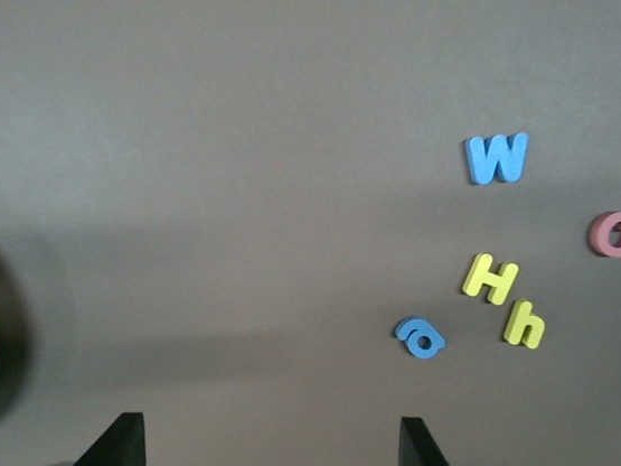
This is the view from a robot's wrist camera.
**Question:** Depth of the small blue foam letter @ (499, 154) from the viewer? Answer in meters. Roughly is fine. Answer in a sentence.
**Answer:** From where the picture was taken, the small blue foam letter @ (499, 154) is about 0.29 meters away.

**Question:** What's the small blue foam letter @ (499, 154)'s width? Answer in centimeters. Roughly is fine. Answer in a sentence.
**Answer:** To grasp the small blue foam letter @ (499, 154), the gripper must open about 4 centimeters.

